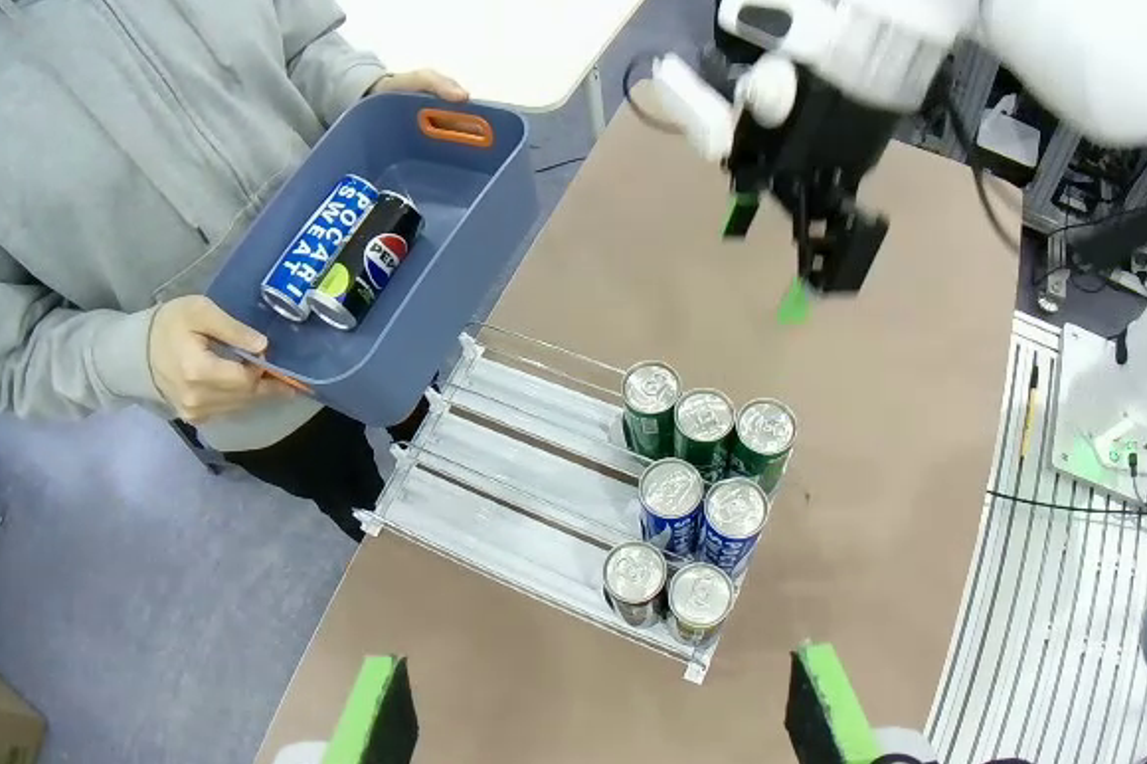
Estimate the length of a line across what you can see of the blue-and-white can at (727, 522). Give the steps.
True span: about 4.6 cm
Edges: (705, 513), (758, 535)
Span in the image = sqrt((758 - 705)^2 + (535 - 513)^2) = 57 px
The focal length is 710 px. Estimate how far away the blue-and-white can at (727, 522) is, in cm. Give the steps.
Depth = focal length * true span / span in the image = 710 * 4.6 / 57 = 57.3 cm
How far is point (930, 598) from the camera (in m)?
0.648
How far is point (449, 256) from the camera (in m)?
0.510
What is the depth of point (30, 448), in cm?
188.1
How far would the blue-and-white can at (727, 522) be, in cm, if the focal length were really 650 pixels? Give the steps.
Depth = focal length * true span / span in the image = 650 * 4.6 / 57 = 52.5 cm
